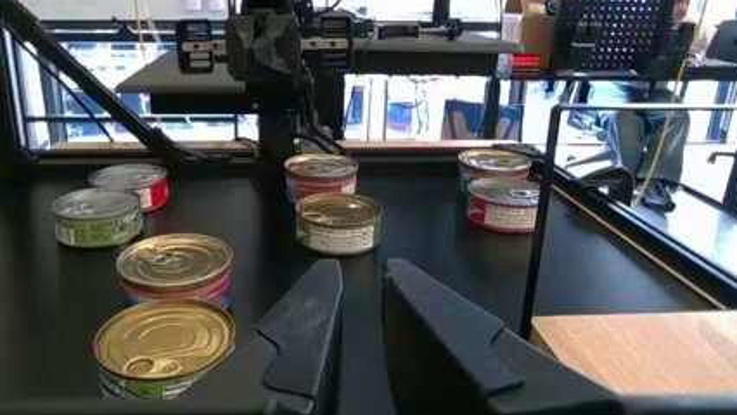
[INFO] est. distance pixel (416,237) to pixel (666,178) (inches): 128
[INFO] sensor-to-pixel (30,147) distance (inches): 28
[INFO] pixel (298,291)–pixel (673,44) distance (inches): 116
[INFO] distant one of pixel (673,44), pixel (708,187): pixel (708,187)
